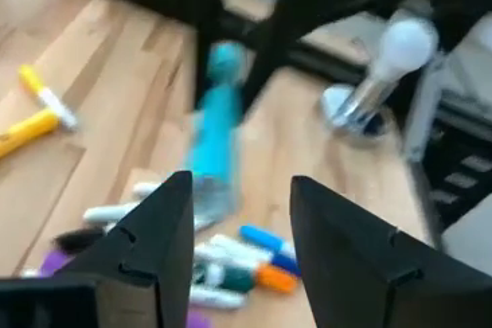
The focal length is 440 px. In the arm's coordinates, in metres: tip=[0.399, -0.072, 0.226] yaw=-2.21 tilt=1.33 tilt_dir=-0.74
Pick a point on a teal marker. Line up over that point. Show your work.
Teal marker: pixel (214, 140)
Where the gripper would land: below the picture
Gap right in the picture ≈ -0.003 m
Gap up in the picture ≈ 0.039 m
Picture right, in the arm's axes = (cos(yaw), sin(yaw)) = (cos(-2.21), sin(-2.21)) = (-0.597, -0.803)
Picture up, in the arm's axes = (-sin(yaw), cos(yaw)) = (0.803, -0.597)
Move = gap right × picture right + gap up × picture up = -0.003 × (-0.597, -0.803) + 0.039 × (0.803, -0.597) = (0.033, -0.021) m
Target = tip + move = (0.399, -0.072) + (0.033, -0.021) = (0.432, -0.093) m
Length of the move = √(0.033² + (-0.021)²) = 0.039 m
Lined up to begin with (within 0.02 m)? 0.039 ≥ 0.02, so no
